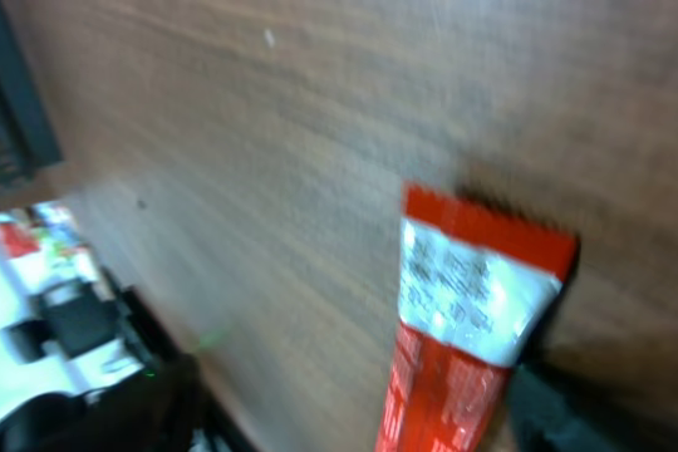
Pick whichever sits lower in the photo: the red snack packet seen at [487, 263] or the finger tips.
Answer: the finger tips
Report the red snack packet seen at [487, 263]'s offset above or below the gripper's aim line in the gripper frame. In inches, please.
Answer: 1.2 inches up
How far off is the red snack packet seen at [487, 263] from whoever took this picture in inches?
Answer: 3.1 inches
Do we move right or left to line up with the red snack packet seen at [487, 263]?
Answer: right
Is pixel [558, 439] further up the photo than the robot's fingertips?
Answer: no
